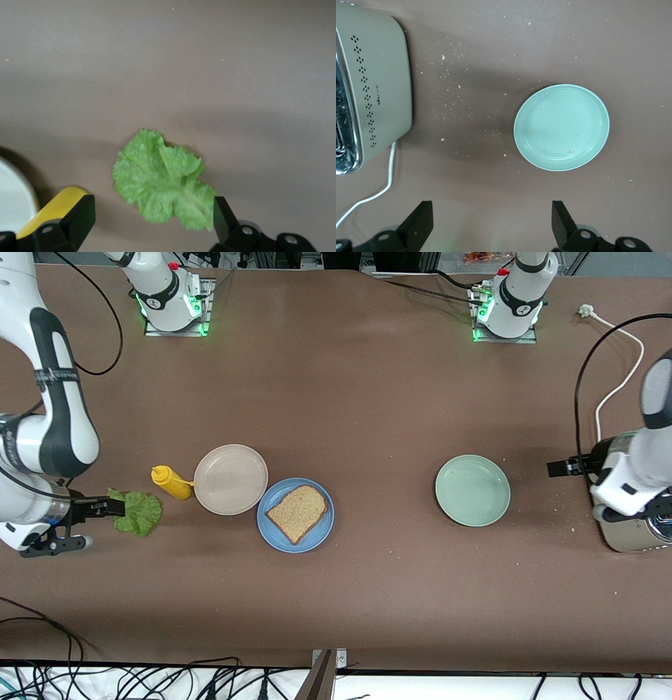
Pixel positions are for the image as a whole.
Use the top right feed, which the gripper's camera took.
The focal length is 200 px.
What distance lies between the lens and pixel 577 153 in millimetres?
465

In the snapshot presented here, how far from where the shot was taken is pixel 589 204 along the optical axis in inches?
20.71

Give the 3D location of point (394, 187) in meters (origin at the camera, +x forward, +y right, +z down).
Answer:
(0.545, -0.301, 0.159)

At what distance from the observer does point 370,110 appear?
306 mm

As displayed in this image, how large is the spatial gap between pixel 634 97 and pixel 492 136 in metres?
0.31

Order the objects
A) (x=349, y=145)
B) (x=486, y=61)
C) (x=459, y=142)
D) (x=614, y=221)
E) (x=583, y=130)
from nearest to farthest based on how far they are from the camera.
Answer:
(x=349, y=145) < (x=486, y=61) < (x=583, y=130) < (x=459, y=142) < (x=614, y=221)

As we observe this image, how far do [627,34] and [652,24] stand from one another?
43mm

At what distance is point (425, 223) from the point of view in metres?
0.14

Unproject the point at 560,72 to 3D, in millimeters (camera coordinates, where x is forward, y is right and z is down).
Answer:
(407, 108, -111)

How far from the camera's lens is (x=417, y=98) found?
44.5 cm

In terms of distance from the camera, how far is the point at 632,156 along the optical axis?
0.47 m

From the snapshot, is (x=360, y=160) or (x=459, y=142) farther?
(x=459, y=142)

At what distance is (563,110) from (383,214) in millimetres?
582

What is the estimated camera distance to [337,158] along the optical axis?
0.30 meters

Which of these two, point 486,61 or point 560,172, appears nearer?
point 486,61

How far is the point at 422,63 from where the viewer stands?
1.364 feet

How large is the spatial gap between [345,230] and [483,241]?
428 mm

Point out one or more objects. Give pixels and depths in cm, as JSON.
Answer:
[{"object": "mint-green plate", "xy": [561, 127], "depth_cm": 44.6}]
